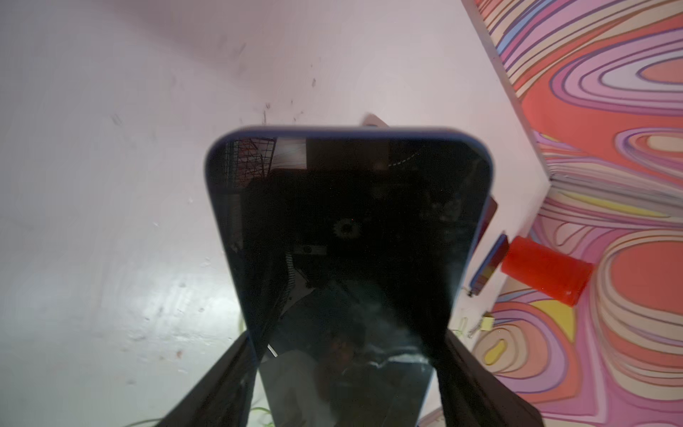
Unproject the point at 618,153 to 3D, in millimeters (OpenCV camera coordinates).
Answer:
(560, -107, 482)

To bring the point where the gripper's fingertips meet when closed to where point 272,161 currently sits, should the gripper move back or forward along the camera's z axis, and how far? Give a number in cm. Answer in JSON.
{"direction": "back", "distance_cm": 3.4}

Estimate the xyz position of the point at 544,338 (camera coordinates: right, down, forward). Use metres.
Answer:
(0.560, 0.336, 0.662)

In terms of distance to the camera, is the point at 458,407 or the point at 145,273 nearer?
the point at 458,407

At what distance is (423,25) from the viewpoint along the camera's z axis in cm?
24.9

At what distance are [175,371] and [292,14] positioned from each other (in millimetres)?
292

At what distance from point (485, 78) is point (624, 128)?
0.30 m

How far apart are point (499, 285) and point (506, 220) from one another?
0.780 ft

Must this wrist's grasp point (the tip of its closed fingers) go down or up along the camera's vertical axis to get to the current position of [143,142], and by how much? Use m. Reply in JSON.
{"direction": "up", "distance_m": 0.090}

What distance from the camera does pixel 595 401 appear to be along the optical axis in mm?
572

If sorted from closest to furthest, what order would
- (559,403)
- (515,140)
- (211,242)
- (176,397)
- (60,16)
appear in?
1. (60,16)
2. (211,242)
3. (176,397)
4. (515,140)
5. (559,403)

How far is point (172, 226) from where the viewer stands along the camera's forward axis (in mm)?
174

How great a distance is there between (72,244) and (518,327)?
93.9 centimetres

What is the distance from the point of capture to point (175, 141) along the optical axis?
6.26 inches

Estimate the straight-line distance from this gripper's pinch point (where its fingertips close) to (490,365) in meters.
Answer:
0.88

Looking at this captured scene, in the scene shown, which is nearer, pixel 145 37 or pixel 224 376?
pixel 224 376

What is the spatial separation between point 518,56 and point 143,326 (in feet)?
1.81

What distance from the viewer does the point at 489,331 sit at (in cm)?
75.6

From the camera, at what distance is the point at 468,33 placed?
29.1 cm

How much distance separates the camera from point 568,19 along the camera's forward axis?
0.28 m

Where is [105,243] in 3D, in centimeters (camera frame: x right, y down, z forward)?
(-15.5, 2.1, 15.5)

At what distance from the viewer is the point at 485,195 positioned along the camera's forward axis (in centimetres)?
6.2

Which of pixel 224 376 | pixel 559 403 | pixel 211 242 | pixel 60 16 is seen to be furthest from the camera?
pixel 559 403

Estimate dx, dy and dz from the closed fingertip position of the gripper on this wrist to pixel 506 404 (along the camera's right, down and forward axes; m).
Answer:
(0.040, -0.005, -0.036)

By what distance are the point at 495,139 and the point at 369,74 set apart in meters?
0.30

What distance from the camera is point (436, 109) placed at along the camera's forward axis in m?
0.30

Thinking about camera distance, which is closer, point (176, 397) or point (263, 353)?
point (263, 353)
